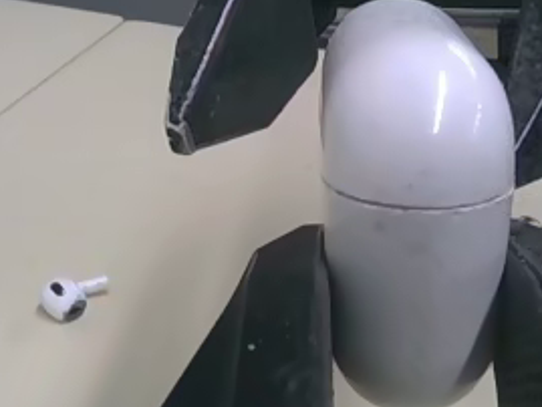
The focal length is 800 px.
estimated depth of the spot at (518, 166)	3.7 inches
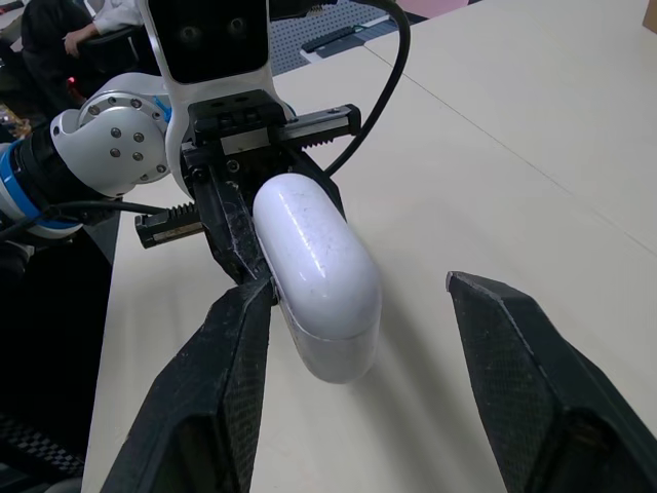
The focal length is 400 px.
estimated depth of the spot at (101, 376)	11.8 inches
